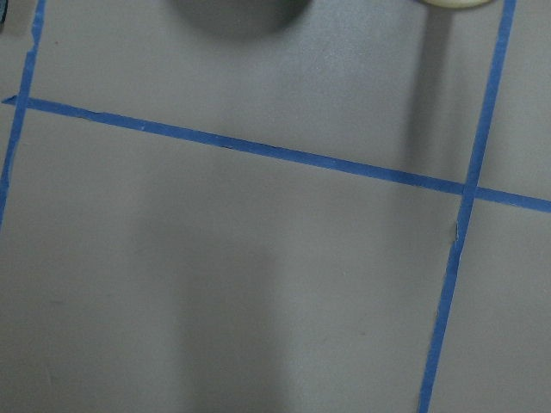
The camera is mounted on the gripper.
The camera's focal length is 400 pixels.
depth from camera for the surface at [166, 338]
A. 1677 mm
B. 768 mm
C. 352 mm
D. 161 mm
C
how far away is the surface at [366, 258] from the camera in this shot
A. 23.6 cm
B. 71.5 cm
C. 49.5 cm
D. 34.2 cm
D
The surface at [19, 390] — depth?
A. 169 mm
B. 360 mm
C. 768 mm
B
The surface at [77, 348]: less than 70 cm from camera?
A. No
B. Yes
B
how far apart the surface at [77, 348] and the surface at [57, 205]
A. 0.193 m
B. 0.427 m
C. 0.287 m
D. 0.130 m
D
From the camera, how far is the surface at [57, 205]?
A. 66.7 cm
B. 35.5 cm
B
